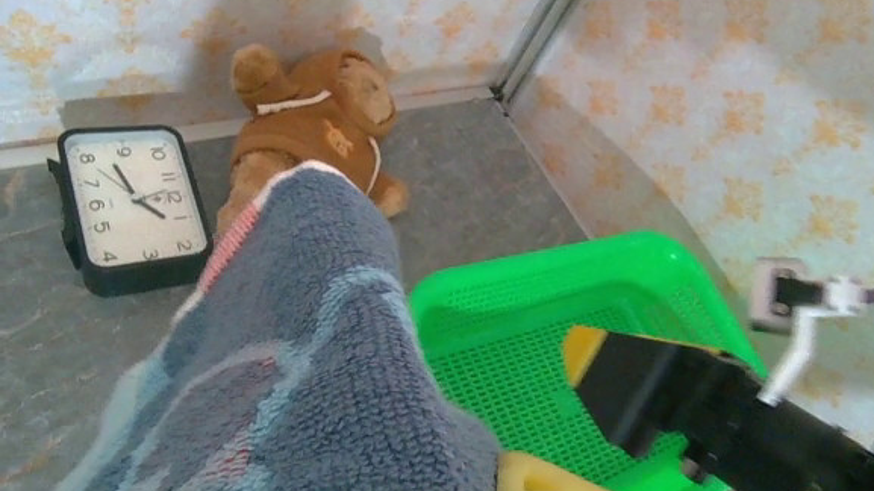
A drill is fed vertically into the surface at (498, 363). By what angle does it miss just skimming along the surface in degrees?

89°

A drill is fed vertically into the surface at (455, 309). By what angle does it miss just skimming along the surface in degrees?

13°

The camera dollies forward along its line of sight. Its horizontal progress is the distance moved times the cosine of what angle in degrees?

50°

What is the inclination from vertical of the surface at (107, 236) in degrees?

88°

